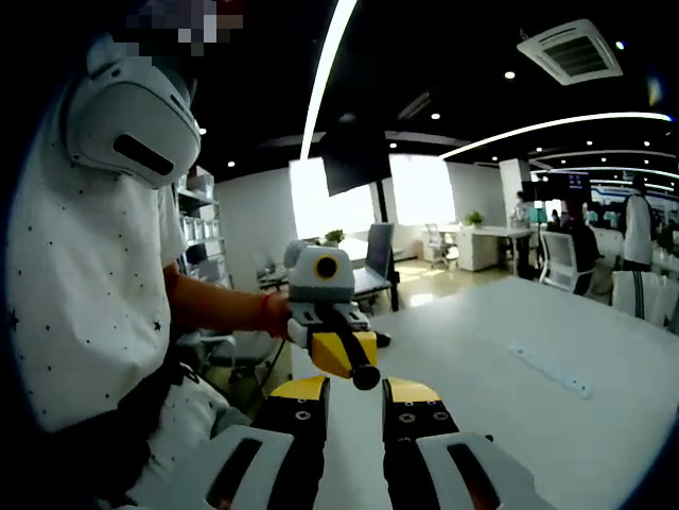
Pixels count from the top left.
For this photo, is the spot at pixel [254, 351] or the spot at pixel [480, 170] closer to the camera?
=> the spot at pixel [254, 351]
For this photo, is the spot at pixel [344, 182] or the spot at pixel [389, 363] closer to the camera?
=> the spot at pixel [389, 363]
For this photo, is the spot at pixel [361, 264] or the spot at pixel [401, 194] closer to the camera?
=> the spot at pixel [361, 264]
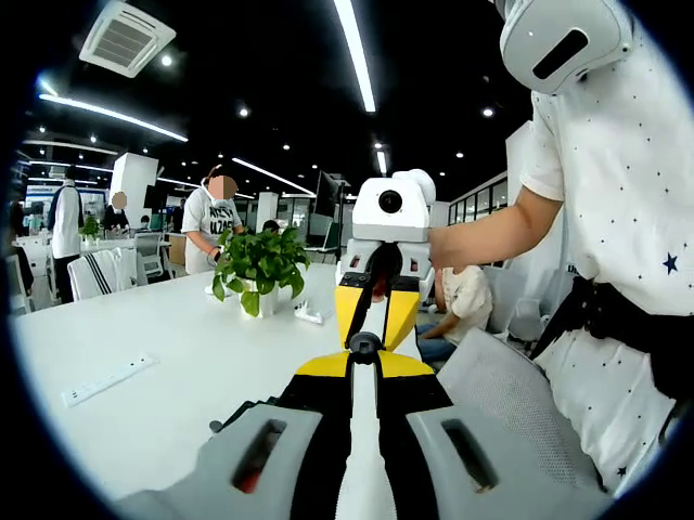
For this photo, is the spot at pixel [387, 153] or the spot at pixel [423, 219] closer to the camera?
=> the spot at pixel [423, 219]
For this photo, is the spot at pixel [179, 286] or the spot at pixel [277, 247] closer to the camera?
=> the spot at pixel [277, 247]
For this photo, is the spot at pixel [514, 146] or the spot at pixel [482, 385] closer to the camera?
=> the spot at pixel [482, 385]
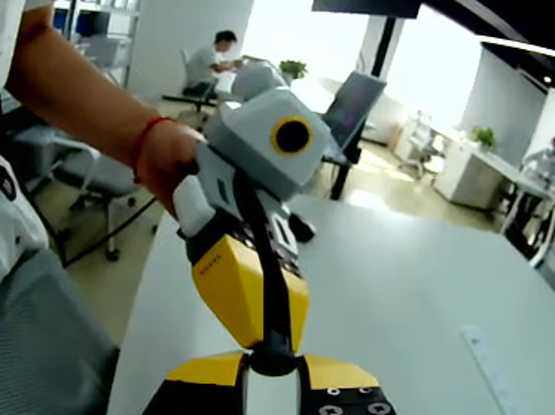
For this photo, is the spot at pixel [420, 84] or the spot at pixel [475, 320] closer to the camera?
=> the spot at pixel [475, 320]
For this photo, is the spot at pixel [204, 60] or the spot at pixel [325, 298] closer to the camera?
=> the spot at pixel [325, 298]
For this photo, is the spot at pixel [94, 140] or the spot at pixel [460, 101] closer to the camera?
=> the spot at pixel [94, 140]
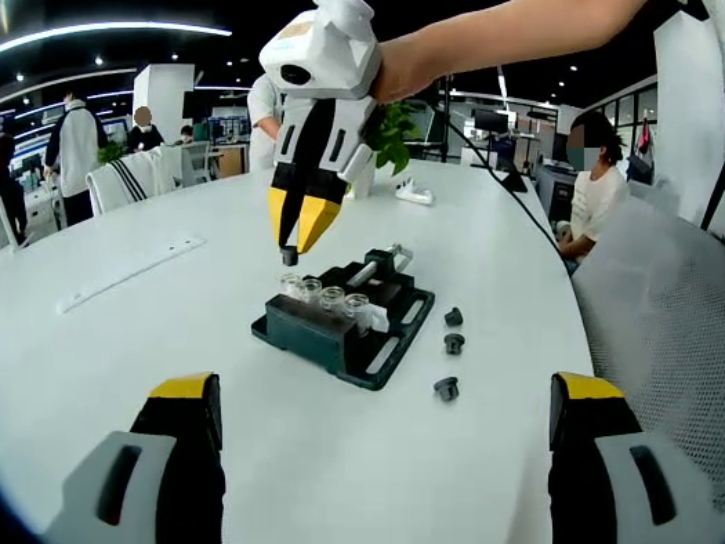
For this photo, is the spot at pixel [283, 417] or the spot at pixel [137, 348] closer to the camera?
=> the spot at pixel [283, 417]
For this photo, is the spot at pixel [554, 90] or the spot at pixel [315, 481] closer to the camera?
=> the spot at pixel [315, 481]
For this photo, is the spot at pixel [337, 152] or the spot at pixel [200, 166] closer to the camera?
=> the spot at pixel [337, 152]
